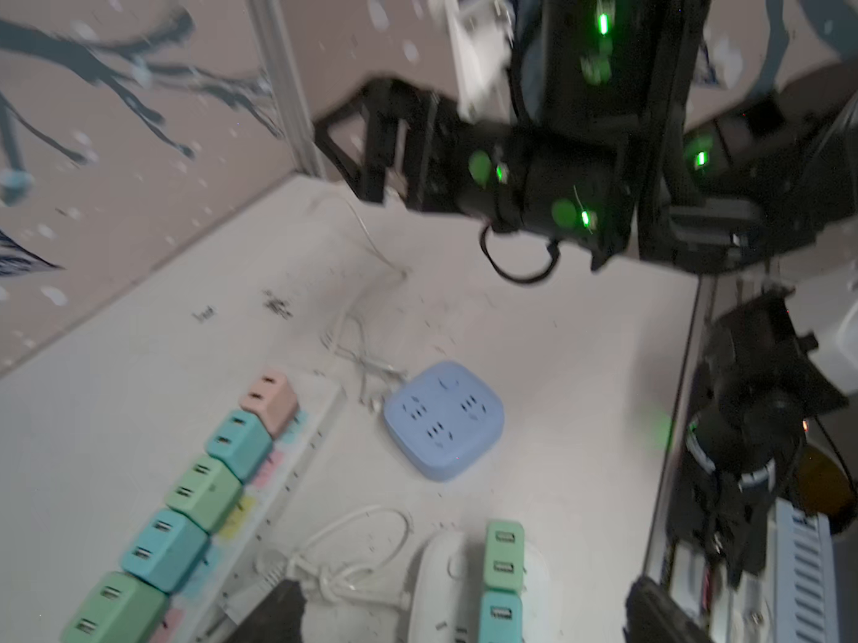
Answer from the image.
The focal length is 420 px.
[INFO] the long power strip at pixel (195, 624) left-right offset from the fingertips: 18.5 cm to the left
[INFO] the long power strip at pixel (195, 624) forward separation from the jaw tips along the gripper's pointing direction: 12.5 cm
